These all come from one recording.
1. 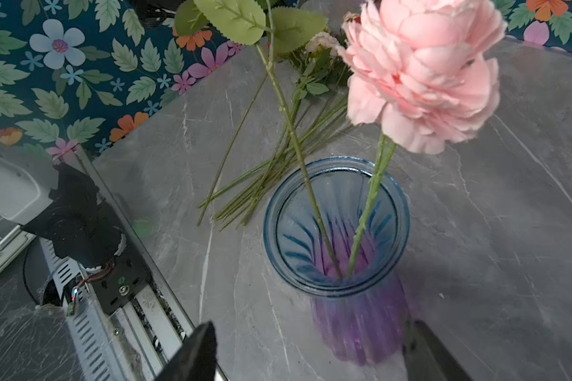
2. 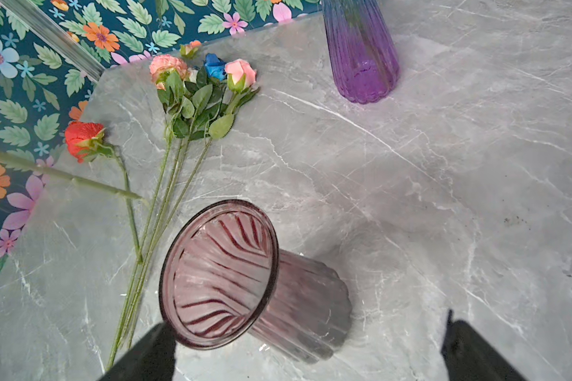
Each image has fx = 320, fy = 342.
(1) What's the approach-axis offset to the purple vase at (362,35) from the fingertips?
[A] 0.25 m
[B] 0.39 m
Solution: B
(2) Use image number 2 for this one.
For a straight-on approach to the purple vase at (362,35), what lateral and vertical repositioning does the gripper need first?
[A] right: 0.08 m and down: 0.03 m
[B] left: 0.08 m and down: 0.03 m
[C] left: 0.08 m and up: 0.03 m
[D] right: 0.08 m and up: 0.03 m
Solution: D
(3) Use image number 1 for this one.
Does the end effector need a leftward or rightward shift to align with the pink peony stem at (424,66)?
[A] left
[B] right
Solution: B
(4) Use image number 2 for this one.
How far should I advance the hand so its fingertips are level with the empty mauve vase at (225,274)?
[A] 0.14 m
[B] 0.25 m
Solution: A
